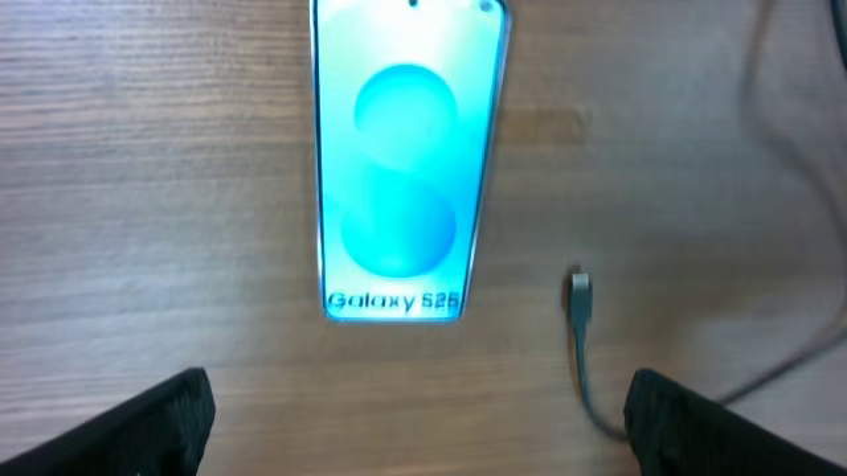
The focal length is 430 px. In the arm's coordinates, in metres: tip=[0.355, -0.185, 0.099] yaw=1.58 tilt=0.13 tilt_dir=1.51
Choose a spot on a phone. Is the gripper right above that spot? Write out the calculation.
Phone: at (401, 172)
Where the gripper would land: (393, 211)
Gap right in the picture ≈ 0.004 m
Gap up in the picture ≈ 0.017 m
Picture right, in the arm's axes = (cos(yaw), sin(yaw)) = (cos(1.58), sin(1.58)) = (-0.009, 1.000)
Picture up, in the arm's axes = (-sin(yaw), cos(yaw)) = (-1.000, -0.009)
Move = gap right × picture right + gap up × picture up = 0.004 × (-0.009, 1.000) + 0.017 × (-1.000, -0.009) = (-0.017, 0.004) m
Target = tip + move = (0.355, -0.185) + (-0.017, 0.004) = (0.338, -0.181) m
Length of the move = √((-0.017)² + 0.004²) = 0.017 m
Lined up (within 0.02 m)? 0.017 < 0.02, so yes
